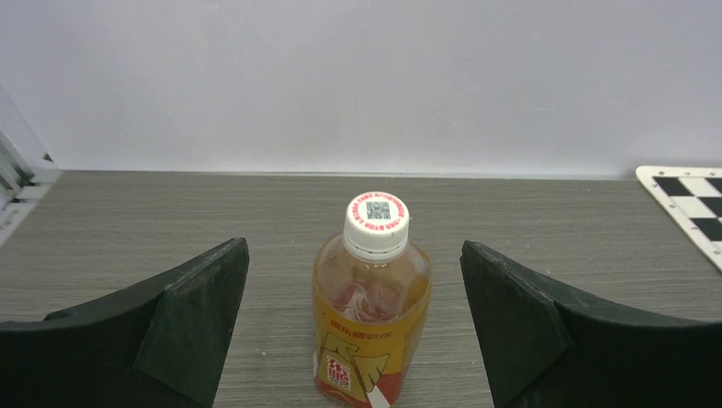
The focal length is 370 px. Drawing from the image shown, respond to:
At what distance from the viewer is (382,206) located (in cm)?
17.2

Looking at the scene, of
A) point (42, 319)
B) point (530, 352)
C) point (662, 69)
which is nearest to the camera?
point (530, 352)

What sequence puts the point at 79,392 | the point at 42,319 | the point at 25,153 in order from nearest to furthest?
the point at 79,392 < the point at 42,319 < the point at 25,153

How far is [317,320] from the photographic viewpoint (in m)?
0.208

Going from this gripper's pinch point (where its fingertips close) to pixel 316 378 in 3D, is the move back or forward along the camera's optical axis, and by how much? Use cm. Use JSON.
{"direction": "forward", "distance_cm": 12.4}

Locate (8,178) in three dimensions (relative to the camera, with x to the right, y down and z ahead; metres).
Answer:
(-0.434, -0.033, 0.448)

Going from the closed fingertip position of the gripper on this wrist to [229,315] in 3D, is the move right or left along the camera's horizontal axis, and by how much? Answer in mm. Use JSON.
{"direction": "left", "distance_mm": 43}

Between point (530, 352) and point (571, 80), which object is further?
point (571, 80)

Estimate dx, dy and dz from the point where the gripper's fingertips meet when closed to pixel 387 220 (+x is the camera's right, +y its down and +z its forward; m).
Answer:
(0.015, -0.011, 0.018)

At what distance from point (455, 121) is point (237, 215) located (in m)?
0.282

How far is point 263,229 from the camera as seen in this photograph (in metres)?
0.401

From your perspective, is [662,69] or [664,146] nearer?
[662,69]

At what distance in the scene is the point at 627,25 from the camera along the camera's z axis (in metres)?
0.377

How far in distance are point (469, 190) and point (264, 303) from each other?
27.7 cm

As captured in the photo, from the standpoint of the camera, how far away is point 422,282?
192 millimetres

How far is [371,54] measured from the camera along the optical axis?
1.272 ft

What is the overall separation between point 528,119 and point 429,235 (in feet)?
0.642

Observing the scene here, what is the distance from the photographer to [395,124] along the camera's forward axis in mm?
449

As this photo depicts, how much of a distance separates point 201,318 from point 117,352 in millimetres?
37

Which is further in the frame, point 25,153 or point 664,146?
point 664,146

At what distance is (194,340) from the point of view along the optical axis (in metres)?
0.102

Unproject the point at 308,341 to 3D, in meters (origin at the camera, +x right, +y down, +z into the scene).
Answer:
(-0.045, 0.117, 0.313)

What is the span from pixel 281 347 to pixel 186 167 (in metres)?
0.289

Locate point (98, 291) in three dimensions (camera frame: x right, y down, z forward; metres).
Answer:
(-0.245, 0.081, 0.339)

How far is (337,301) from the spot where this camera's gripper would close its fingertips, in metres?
0.046

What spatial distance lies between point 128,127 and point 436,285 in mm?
399

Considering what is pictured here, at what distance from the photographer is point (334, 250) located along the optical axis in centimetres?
19.1
